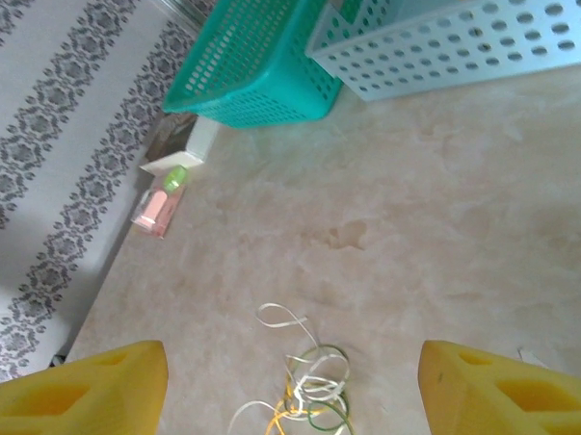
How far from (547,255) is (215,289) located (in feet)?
1.048

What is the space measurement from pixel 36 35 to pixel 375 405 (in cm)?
77.8

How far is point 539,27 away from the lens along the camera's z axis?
0.754 ft

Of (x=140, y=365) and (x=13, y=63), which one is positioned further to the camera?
(x=13, y=63)

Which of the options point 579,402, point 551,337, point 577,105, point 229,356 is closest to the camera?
point 579,402

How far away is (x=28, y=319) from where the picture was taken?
65.8cm

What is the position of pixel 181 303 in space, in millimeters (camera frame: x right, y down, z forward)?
(-133, 105, 462)

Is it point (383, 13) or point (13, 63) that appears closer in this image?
point (383, 13)

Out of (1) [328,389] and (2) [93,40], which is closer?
(1) [328,389]

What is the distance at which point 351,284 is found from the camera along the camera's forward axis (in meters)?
0.301

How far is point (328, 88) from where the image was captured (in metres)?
0.407

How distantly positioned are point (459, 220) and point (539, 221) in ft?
0.159

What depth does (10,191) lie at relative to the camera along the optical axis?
635 mm

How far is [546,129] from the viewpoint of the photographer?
24.5cm

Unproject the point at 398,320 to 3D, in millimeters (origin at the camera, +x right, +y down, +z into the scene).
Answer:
(74, 71, 259)

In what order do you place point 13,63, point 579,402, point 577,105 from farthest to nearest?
point 13,63 > point 577,105 > point 579,402

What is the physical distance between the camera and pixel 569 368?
0.186 m

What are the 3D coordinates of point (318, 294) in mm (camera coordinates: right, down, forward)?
(23, 65, 318)

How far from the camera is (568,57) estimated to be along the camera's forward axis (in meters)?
0.243

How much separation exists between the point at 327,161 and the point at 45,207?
553 millimetres

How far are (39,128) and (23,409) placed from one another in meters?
0.739

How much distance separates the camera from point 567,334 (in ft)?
0.629

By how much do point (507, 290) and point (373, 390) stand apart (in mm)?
106
